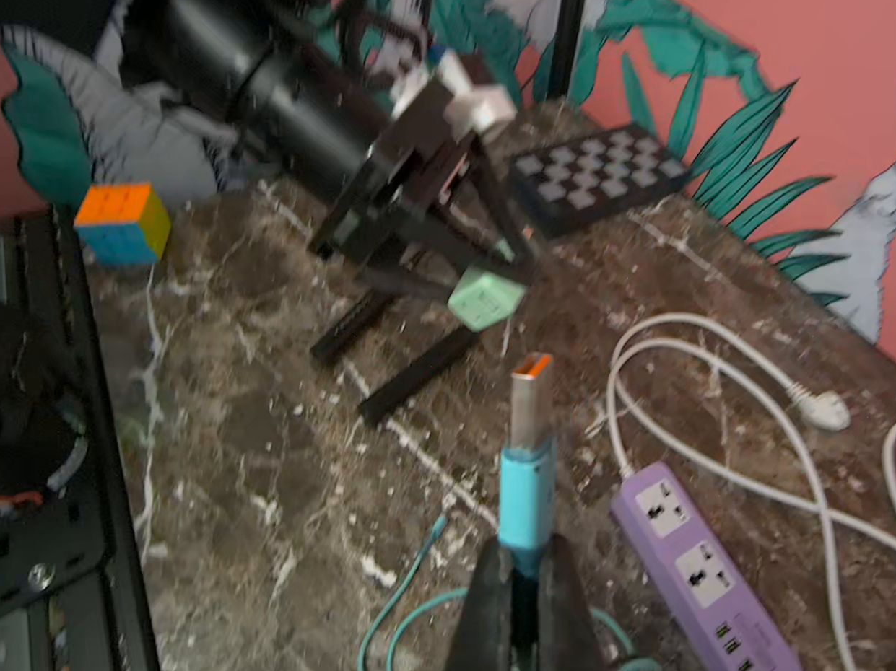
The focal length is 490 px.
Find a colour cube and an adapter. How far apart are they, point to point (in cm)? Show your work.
Colour cube: at (125, 221), depth ≈ 47.7 cm
Adapter: at (484, 296), depth ≈ 25.7 cm
Gap across the image ≈ 37.4 cm
Depth gap = 47.7 - 25.7 = 22.0 cm
Straight-line distance = √(gap across the image² + depth gap²) = √(37.4² + 22.0²) = 43.4 cm
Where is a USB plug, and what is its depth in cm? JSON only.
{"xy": [528, 428], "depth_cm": 8.4}
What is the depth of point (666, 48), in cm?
69.6
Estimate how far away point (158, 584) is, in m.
0.343
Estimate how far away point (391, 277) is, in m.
0.267
